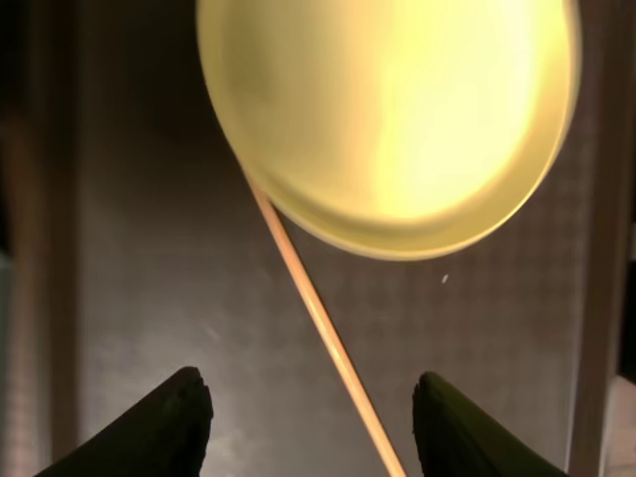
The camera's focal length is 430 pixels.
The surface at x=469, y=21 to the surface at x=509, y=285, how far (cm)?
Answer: 14.3 centimeters
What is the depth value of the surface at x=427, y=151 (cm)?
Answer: 22.0 centimeters
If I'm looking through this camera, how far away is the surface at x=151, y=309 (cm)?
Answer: 18.5 centimeters
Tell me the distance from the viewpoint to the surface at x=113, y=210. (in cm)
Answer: 17.7 centimeters
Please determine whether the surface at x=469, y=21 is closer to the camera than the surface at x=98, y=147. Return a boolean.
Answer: False
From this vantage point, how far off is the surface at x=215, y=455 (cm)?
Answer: 19.8 centimeters
